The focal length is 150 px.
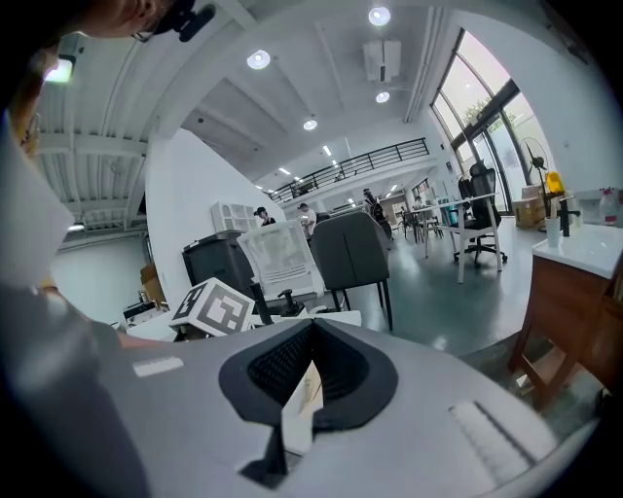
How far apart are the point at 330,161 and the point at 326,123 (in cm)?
163.4

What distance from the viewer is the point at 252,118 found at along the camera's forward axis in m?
4.18

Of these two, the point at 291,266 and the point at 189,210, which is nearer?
the point at 291,266

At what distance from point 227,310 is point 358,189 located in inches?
249.71

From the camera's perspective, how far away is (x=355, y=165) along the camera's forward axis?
5391mm

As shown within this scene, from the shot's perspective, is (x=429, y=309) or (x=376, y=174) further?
(x=376, y=174)

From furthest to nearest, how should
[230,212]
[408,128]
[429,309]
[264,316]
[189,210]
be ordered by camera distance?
[408,128] → [230,212] → [189,210] → [429,309] → [264,316]

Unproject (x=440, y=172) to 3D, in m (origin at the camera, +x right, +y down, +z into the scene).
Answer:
(4.413, -2.604, 3.863)

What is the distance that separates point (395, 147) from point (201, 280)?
678.0 centimetres

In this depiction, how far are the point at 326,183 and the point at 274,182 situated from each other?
257.2cm

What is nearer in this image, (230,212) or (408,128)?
(230,212)

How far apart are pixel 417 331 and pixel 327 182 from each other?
6155 mm

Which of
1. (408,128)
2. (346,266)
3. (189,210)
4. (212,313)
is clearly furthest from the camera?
(408,128)

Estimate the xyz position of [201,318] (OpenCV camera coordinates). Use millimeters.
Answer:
(-115, 73, 118)

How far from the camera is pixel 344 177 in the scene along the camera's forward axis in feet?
18.32

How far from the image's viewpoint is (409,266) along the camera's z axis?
1877mm

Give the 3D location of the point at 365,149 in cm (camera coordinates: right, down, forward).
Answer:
(205.3, -393.4, 509.4)

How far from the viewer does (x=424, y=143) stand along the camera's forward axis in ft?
13.32

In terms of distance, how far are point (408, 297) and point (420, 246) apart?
194.8 centimetres

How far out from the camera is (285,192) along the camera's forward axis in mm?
6557

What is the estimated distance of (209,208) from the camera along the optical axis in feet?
7.45

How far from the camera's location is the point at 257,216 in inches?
129.45

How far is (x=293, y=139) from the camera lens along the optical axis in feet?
17.38
